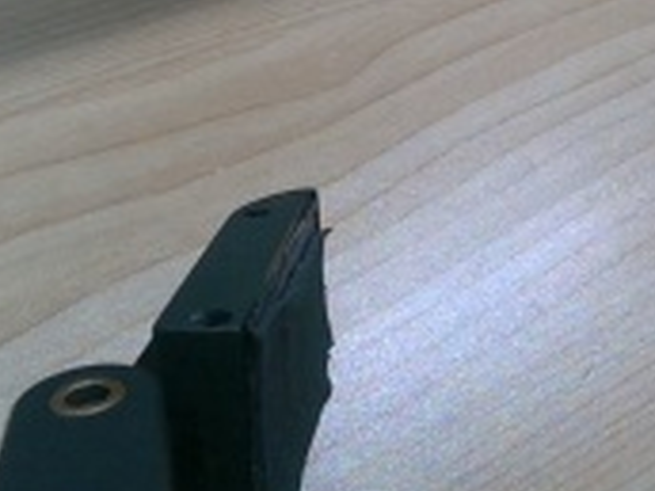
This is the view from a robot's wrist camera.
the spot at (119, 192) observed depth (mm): 162
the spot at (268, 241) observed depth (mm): 98
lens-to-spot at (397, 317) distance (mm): 153
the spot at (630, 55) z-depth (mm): 197
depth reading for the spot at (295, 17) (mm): 191
